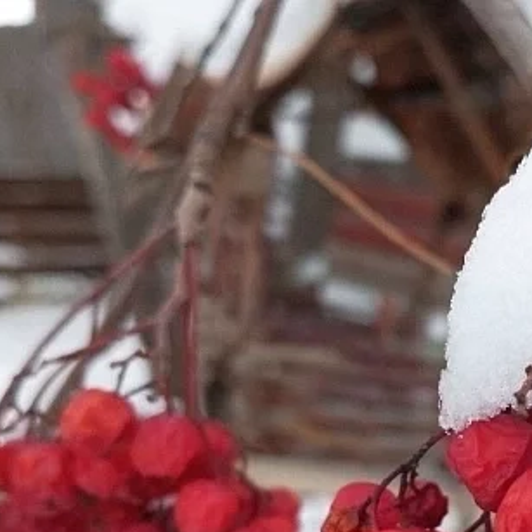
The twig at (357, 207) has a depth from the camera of 20.6 cm.
